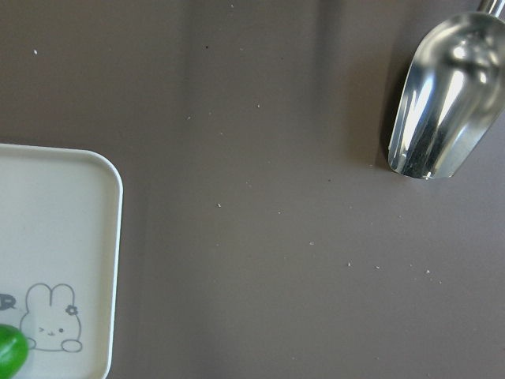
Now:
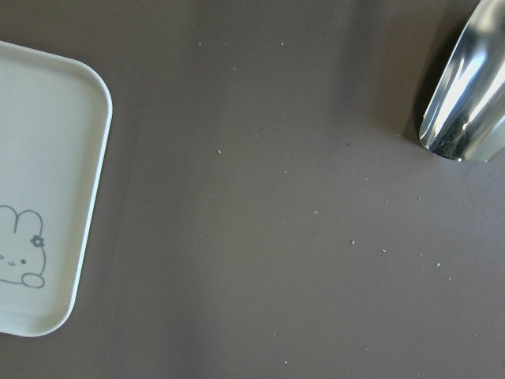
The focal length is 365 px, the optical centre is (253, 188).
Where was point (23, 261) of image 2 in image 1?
[61, 330]
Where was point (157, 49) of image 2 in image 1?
[153, 127]
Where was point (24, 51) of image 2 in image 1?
[40, 149]
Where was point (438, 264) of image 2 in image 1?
[427, 271]
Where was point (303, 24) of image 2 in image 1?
[273, 86]
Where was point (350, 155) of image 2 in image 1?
[333, 189]
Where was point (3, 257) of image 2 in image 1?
[43, 329]
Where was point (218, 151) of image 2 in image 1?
[219, 205]
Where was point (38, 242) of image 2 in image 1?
[72, 310]
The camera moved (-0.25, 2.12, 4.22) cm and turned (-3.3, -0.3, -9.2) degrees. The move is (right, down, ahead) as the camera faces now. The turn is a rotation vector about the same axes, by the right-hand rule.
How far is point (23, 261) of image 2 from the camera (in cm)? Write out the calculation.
In image 1: (61, 330)
Lens distortion: small
With the camera's turn undone = (61, 330) rotated by (3.3, 0.3, 9.2) degrees = (49, 275)
Parallax in x = 49 - 23 = 26 px
Pixels from centre = 49 - 253 = -204 px
Depth = (focal length · move right - pixels from centre · move ahead) / parallax = (365 · (-0.25) - (-204) · 4.22) / 26 = (-91.25 - (-860.88)) / 26 = 769.63 / 26 = 29.6 cm
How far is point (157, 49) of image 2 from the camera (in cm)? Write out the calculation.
In image 1: (153, 127)
Lens distortion: small
With the camera's turn undone = (153, 127) rotated by (3.3, 0.3, 9.2) degrees = (167, 90)
Parallax in y = 90 - 49 = 41 px
Pixels from centre = 90 - 188 = -98 px
Depth = (focal length · move down - pixels from centre · move ahead) / parallax = (365 · 2.12 - (-98) · 4.22) / 41 = (773.8 - (-413.56)) / 41 = 1187.36 / 41 = 29.0 cm
